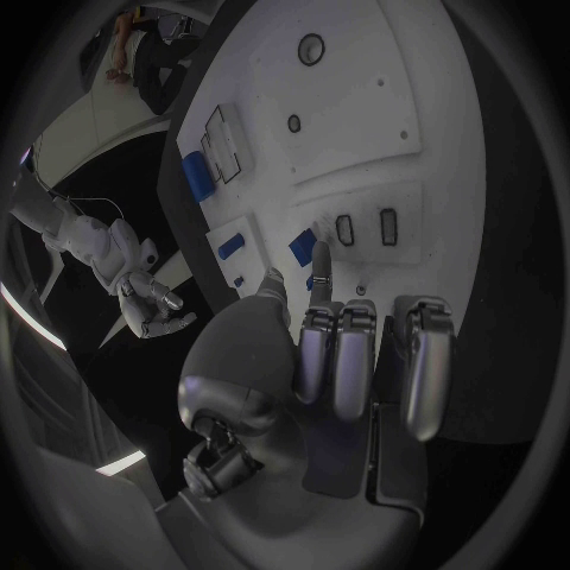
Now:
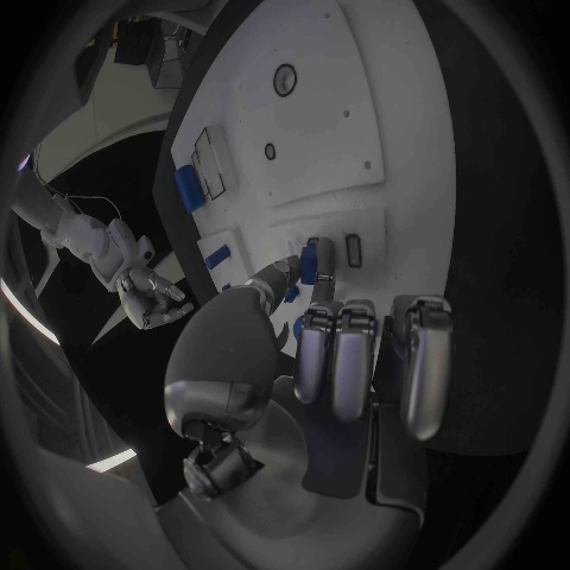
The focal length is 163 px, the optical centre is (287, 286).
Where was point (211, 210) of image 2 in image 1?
[223, 198]
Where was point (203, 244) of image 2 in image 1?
[213, 235]
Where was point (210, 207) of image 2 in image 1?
[221, 194]
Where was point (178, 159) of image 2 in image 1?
[185, 147]
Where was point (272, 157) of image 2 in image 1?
[296, 129]
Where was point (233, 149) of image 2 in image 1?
[249, 127]
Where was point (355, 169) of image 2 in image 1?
[391, 139]
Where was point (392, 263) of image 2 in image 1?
[427, 239]
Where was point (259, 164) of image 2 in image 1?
[280, 139]
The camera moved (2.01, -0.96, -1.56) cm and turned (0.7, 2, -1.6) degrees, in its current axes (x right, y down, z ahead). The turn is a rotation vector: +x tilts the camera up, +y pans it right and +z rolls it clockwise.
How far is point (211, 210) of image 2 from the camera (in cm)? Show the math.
In image 1: (223, 198)
Lens distortion: too large to triangulate
Depth ≈ 24.6 cm
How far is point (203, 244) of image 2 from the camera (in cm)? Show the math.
In image 1: (213, 235)
Lens distortion: too large to triangulate
Depth ≈ 29.7 cm
